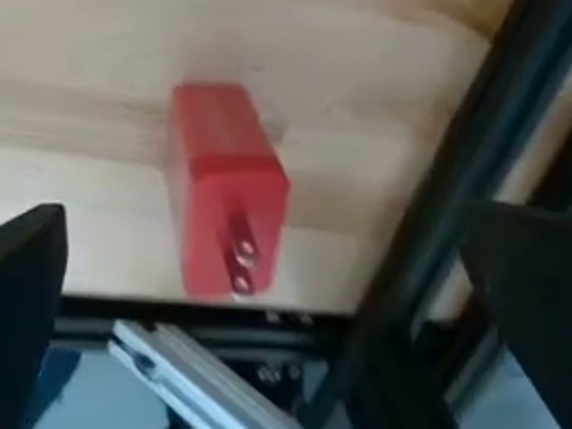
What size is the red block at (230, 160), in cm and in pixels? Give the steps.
Actual size ≈ 7.1 cm
Edge pixels: (225, 82), (239, 296)
Apparent size = √((239 - 225)² + (296 - 82)²) = 214 px
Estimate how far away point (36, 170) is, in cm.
22.8
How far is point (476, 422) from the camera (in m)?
0.299
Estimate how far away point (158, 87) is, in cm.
21.8
